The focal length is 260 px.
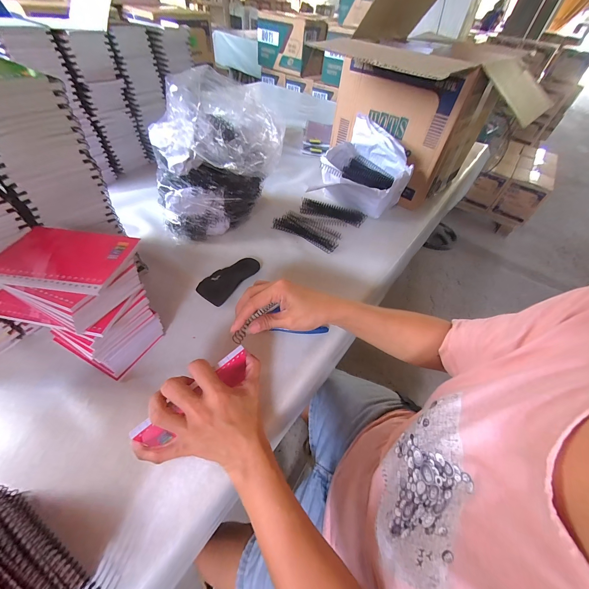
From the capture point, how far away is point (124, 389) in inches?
13.39

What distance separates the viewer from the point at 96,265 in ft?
0.923

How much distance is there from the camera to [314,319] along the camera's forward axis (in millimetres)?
321

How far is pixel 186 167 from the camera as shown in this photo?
1.459 ft

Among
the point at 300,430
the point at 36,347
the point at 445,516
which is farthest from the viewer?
the point at 300,430

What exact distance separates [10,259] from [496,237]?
7.887 ft

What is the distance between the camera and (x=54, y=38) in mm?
488

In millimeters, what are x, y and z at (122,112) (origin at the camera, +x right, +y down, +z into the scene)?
(-417, -441, 626)

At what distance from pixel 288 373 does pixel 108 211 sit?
1.173 feet

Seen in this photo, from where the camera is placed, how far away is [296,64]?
1.700 metres

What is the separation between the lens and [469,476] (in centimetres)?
21.0

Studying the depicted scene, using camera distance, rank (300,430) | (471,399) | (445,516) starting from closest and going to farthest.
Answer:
(445,516)
(471,399)
(300,430)

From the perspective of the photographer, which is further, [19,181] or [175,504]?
[19,181]

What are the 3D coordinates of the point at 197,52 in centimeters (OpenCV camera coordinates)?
(-54.9, -138.0, 147.2)

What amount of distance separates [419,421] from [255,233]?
0.449 metres

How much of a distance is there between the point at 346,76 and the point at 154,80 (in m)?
0.470

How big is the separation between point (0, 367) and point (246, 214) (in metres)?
0.439

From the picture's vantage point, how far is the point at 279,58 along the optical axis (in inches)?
68.43

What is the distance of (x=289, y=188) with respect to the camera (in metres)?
0.724

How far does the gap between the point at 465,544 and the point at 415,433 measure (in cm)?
10.0

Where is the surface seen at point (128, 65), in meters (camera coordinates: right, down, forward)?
(-0.378, -0.519, 0.587)

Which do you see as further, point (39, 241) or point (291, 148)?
point (291, 148)

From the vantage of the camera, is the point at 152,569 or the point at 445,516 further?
the point at 152,569
